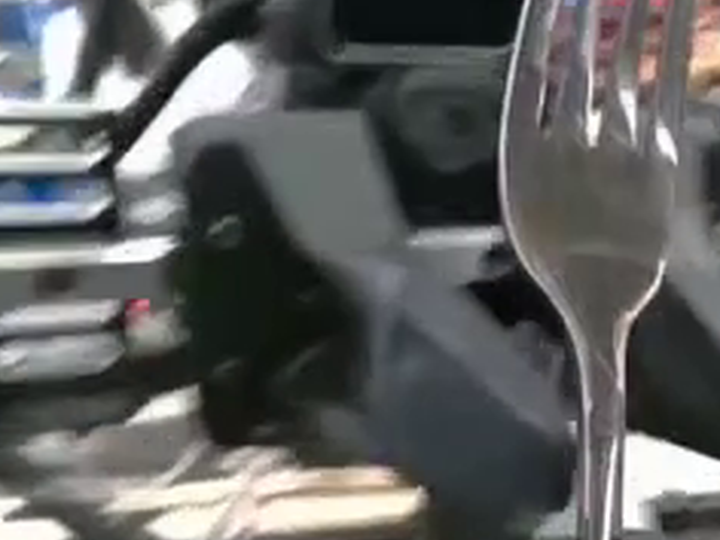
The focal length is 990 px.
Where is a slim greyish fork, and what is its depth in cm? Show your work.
Pixel: (593, 123)
Edge pixels: (501, 191), (671, 208)
Apparent span = sqrt((671 - 501)^2 + (208 - 191)^2) = 171 px
Real span: about 2.2 cm
Distance from the camera = focal length * real span / apparent span = 990 * 2.2 / 171 = 12.7 cm
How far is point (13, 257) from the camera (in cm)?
16.9
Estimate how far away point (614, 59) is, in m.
0.130
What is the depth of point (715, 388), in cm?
15.0
